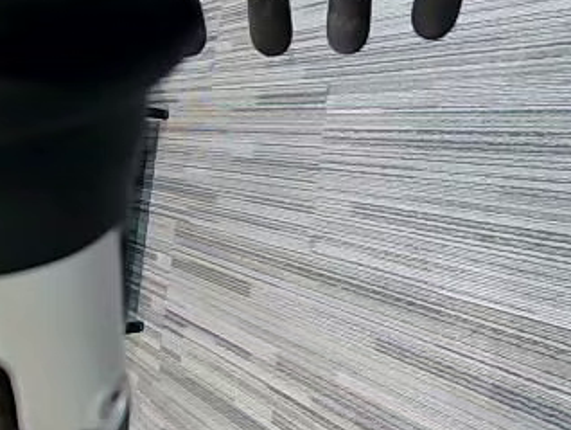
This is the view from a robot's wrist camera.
Q1. How far does the camera sit from pixel (275, 369) in centimeters? Round it. Write numbers in words.
A1. One hundred two centimetres

Q2. Check whether pixel (428, 112) lies at a greater depth than pixel (153, 85). True or false?
A2. True

Q3. Would you say pixel (254, 357) sits under 200 centimetres away from the camera? True or false?
A3. True

Q4. Range to pixel (483, 177) in centimeters? Round it. Write numbers in words.
A4. Seventy-four centimetres

Q5. is the camera less than 50 centimetres away from pixel (553, 85)
True or false?
A5. False

Q6. Estimate the distance from the camera to pixel (358, 184). Measure in centimeters. Round it. Write numbers in words.
A6. Eighty-nine centimetres

Q7. Checking: how far is pixel (358, 184) from pixel (254, 357) in centimeters? Round it. Write numbers in words.
A7. Thirty-nine centimetres

Q8. Calculate the distance from pixel (428, 112) to pixel (153, 85). Measure in centimeters. Round it. Write numbers in words.
A8. Seventy-eight centimetres

